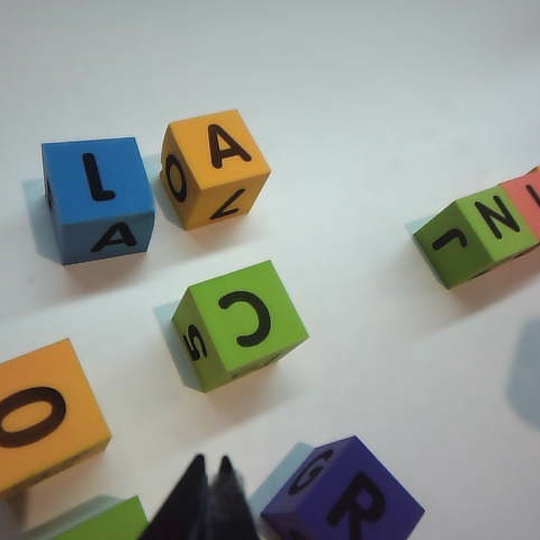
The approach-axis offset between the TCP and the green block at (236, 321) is 15.6 cm.
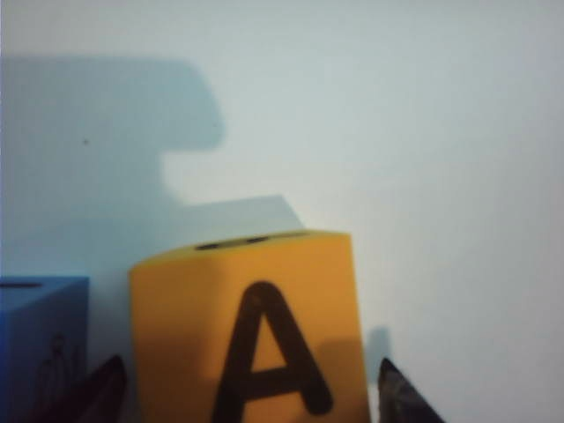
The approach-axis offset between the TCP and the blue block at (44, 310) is 0.8 cm.
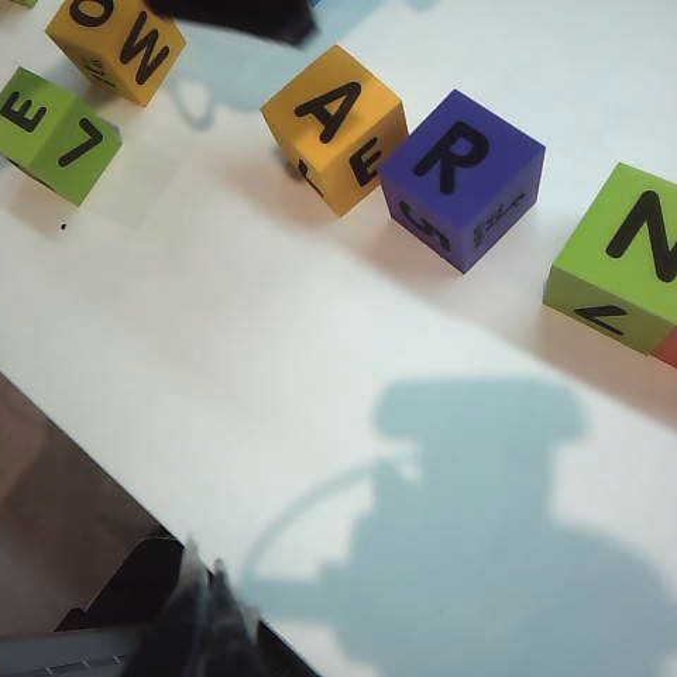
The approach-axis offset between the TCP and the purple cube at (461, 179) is 21.1 cm.
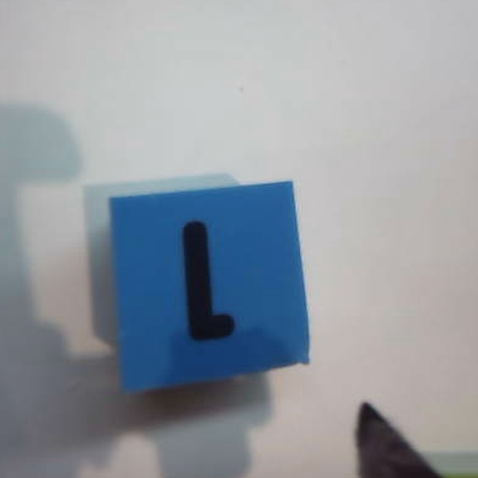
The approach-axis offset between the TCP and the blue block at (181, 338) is 4.5 cm.
